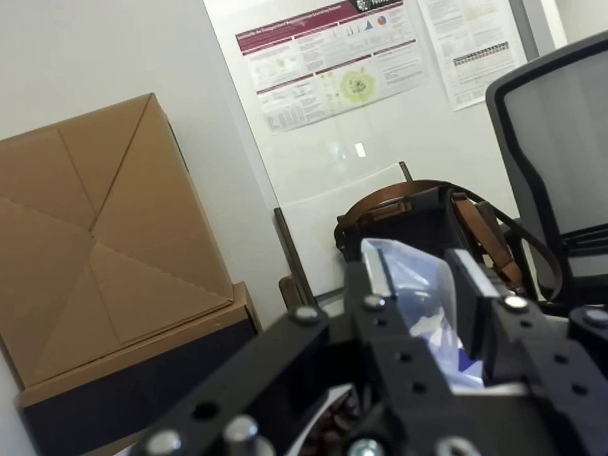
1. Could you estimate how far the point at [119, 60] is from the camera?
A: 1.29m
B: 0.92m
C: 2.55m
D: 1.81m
A: 1.29m
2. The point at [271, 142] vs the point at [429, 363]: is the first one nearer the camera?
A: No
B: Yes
A: No
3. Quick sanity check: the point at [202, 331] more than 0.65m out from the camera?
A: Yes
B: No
A: Yes
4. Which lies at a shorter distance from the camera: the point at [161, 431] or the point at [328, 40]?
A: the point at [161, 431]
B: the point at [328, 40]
A: the point at [161, 431]
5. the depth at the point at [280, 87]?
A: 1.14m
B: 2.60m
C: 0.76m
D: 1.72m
B: 2.60m
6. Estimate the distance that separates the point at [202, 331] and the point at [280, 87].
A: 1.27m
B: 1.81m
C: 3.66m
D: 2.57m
B: 1.81m
